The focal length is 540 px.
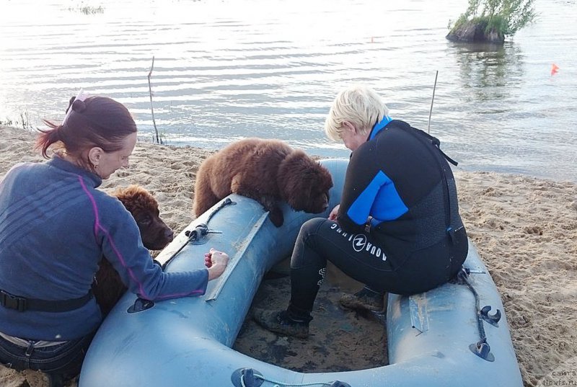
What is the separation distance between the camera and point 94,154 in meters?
2.46

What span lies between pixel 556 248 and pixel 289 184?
9.00 feet

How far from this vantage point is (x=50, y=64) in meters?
16.5

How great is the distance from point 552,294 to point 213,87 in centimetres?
1111

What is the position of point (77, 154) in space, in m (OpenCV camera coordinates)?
(-0.96, -0.18, 2.46)

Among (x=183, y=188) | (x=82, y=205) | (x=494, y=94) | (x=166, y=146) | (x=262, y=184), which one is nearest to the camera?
(x=82, y=205)

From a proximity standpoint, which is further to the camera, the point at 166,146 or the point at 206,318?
the point at 166,146

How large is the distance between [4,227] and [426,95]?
11936 mm

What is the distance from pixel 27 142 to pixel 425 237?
665 cm

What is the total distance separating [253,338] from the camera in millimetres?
3678

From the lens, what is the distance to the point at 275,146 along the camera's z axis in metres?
4.57

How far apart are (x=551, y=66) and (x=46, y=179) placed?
16.8 m

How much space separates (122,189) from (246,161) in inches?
53.4

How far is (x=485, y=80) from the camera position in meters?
15.2

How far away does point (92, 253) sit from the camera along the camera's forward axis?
2.53m

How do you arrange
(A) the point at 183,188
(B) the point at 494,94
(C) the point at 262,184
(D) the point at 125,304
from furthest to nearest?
(B) the point at 494,94 → (A) the point at 183,188 → (C) the point at 262,184 → (D) the point at 125,304

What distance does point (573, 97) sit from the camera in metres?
12.9

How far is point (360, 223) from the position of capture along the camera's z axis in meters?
3.23

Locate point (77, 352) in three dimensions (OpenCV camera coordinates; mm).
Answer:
(-1085, 819, 2785)

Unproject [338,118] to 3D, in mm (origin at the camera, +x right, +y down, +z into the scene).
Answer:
(318, -475, 3432)

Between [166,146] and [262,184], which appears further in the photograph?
[166,146]

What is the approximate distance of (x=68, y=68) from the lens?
1602 cm

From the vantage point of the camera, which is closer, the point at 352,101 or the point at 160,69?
the point at 352,101
